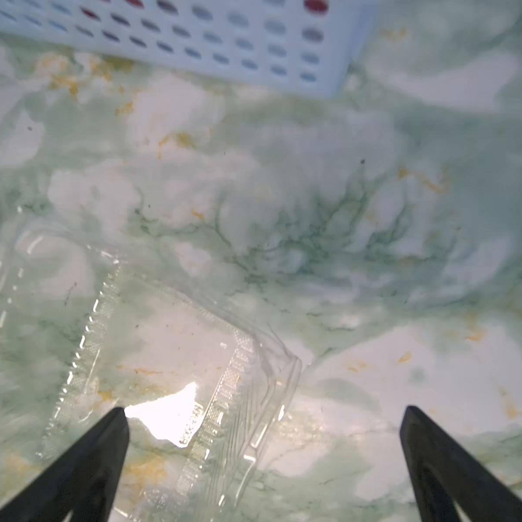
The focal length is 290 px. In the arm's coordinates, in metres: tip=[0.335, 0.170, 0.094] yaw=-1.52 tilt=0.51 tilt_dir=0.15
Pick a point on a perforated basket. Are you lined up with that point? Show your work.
Perforated basket: at (285, 44)
Where the gripper would land: (264, 355)
Gap right in the picture ≈ 0.010 m
Gap up in the picture ≈ 0.135 m
Picture right, in the arm's axes = (cos(yaw), sin(yaw)) = (cos(-1.52), sin(-1.52)) = (0.051, -0.999)
Picture up, in the arm's axes = (-sin(yaw), cos(yaw)) = (0.999, 0.051)
Move = gap right * picture right + gap up * picture up = 0.010 * (0.051, -0.999) + 0.135 * (0.999, 0.051) = (0.135, -0.003) m
Target = tip + move = (0.335, 0.170) + (0.135, -0.003) = (0.470, 0.167) m
Distance to move = sqrt(0.135^2 + (-0.003)^2) = 0.135 m
Lined up (within 0.02 m)? 0.135 >= 0.02, so no
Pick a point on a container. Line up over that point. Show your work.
Container: at (46, 328)
Where the gripper would land: (264, 355)
Gap right in the picture ≈ -0.137 m
Gap up in the picture ≈ 0.012 m
Picture right, in the arm's axes = (cos(yaw), sin(yaw)) = (cos(-1.52), sin(-1.52)) = (0.051, -0.999)
Picture up, in the arm's axes = (-sin(yaw), cos(yaw)) = (0.999, 0.051)
Move = gap right * picture right + gap up * picture up = -0.137 * (0.051, -0.999) + 0.012 * (0.999, 0.051) = (0.005, 0.137) m
Target = tip + move = (0.335, 0.170) + (0.005, 0.137) = (0.340, 0.307) m
Distance to move = sqrt(0.005^2 + 0.137^2) = 0.137 m
Lined up to begin with (within 0.02 m)? 0.137 >= 0.02, so no
